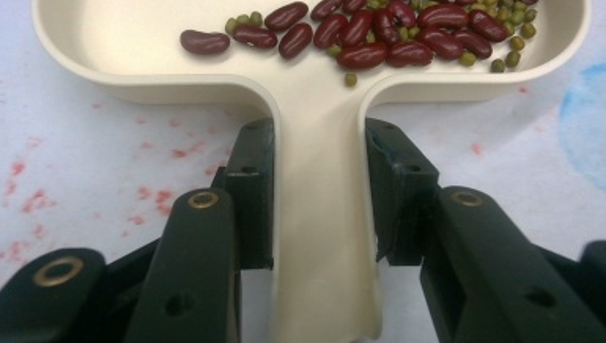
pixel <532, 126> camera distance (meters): 0.12
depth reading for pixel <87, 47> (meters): 0.11
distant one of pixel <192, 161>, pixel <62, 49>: pixel <192, 161>
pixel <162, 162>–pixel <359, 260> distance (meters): 0.07
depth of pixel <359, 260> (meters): 0.09
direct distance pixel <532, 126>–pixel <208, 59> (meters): 0.11
